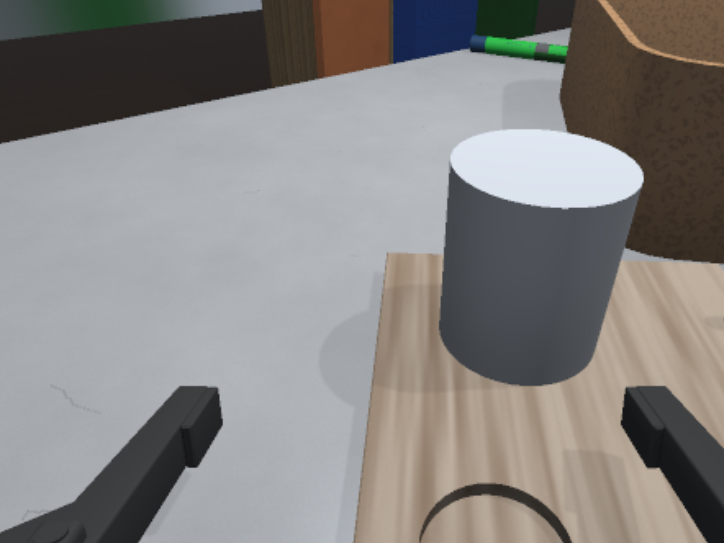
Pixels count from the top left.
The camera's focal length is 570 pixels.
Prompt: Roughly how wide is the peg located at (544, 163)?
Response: About 2 inches.

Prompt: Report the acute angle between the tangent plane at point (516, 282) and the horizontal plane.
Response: About 90°.

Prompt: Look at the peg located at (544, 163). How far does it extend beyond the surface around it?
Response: About 2 inches.

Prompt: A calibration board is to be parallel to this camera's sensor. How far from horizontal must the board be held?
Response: About 55°.

